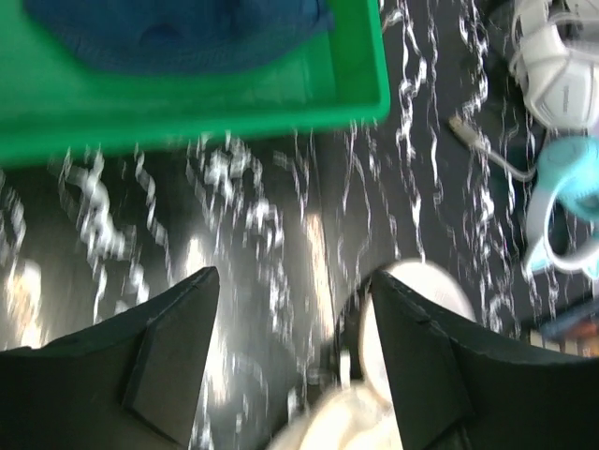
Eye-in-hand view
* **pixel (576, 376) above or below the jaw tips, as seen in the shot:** below
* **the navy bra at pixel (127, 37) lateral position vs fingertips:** 12 centimeters left
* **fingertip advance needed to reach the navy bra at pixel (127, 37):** 18 centimeters
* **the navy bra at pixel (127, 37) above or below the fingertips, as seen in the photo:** above
